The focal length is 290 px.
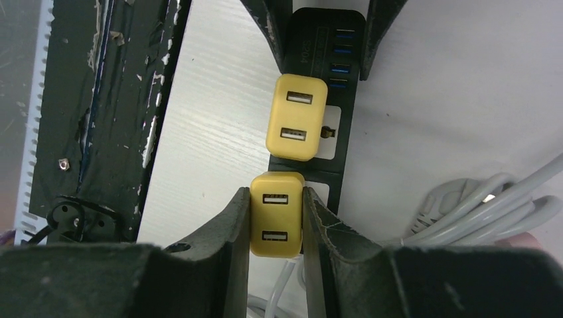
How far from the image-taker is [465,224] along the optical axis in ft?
0.570

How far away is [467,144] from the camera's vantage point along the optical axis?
0.203m

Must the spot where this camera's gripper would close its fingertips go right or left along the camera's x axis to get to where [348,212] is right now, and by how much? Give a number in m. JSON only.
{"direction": "right", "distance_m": 0.055}

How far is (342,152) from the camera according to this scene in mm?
178

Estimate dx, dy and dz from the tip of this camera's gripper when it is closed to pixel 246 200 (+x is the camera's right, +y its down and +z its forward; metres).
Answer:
(-0.013, 0.001, -0.027)

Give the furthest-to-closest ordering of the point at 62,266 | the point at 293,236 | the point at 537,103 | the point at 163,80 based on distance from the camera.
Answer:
1. the point at 163,80
2. the point at 537,103
3. the point at 293,236
4. the point at 62,266

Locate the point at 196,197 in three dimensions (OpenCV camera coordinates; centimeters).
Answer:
(-7.2, 3.3, 24.9)

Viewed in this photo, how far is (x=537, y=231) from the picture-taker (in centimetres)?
20.2

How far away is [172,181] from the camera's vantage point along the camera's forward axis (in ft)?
0.825

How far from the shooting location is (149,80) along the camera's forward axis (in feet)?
0.792

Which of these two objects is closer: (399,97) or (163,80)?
(399,97)

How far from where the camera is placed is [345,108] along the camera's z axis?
0.587 feet

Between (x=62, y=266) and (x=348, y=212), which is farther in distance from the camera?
(x=348, y=212)

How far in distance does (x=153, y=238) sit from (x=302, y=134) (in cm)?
19.6

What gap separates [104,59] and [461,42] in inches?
11.03

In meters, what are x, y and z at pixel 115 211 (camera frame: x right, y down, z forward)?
(-0.154, 0.048, 0.266)

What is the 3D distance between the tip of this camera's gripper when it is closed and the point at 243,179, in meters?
0.093

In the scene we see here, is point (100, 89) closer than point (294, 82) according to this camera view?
No

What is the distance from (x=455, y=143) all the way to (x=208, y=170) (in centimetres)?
19.1

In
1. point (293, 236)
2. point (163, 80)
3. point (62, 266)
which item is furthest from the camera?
point (163, 80)

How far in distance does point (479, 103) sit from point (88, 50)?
310 millimetres

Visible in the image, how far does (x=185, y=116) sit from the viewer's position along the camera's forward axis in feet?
0.789

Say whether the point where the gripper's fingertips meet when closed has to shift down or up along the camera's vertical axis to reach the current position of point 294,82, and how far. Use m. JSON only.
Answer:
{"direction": "up", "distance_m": 0.055}

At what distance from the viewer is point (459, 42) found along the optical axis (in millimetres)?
195

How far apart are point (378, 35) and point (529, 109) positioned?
0.127 meters

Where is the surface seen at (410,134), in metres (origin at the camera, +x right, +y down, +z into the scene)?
(0.095, -0.019, 0.209)

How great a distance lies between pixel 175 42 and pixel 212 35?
3.3 cm
